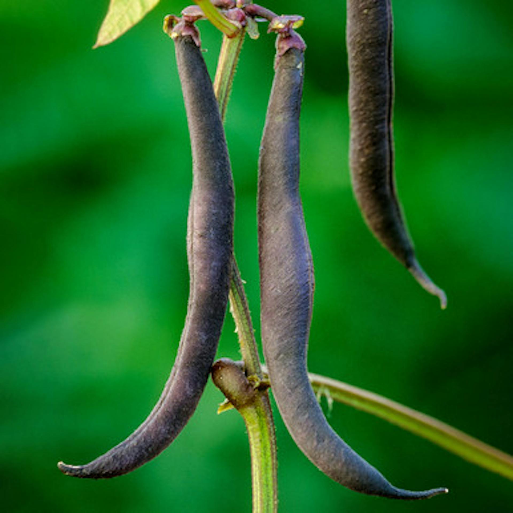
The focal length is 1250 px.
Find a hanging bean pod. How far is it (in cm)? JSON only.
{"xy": [297, 290], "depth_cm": 24.7}
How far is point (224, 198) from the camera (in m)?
0.250
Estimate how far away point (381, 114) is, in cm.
24.7
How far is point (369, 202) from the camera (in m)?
0.245
